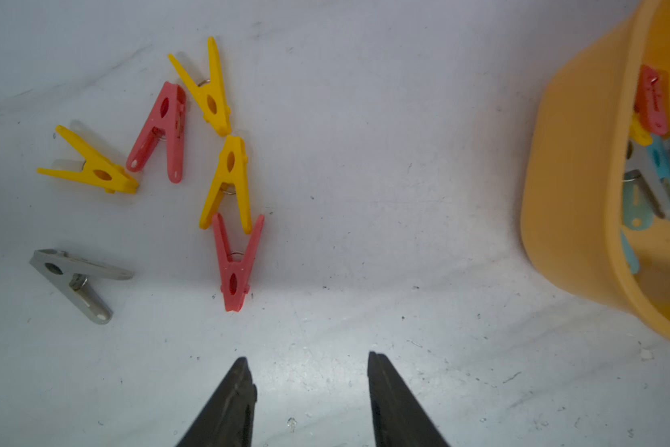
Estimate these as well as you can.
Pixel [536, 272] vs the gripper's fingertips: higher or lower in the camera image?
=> higher
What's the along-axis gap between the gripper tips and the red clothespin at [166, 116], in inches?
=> about 4.1 inches
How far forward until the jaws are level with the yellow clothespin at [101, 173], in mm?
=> about 91 millimeters
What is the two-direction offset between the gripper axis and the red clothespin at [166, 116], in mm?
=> left: 79 millimeters / up: 63 millimeters
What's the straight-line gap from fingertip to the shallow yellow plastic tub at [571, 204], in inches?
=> about 5.4 inches
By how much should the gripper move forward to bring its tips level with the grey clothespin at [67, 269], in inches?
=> about 2.5 inches
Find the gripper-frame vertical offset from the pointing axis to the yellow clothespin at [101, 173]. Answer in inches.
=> up: 1.4 inches
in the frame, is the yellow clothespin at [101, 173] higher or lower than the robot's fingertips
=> higher
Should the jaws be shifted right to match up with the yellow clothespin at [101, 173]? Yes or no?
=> no
